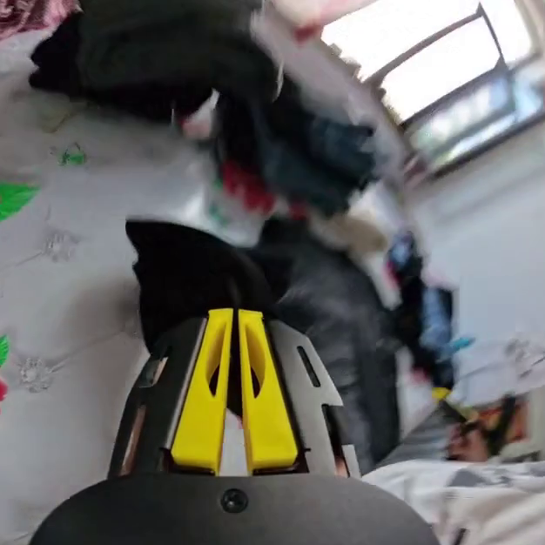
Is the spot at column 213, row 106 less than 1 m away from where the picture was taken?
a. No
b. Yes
b. Yes
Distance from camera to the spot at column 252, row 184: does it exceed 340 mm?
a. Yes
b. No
a. Yes
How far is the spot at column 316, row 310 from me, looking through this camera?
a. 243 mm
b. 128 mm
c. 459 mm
c. 459 mm
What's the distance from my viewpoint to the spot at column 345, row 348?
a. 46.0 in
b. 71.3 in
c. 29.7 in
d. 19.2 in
d. 19.2 in
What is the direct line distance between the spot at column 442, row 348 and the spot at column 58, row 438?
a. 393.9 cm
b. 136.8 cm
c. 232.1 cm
b. 136.8 cm
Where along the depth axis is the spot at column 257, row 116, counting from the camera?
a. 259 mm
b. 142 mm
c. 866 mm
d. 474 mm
d. 474 mm
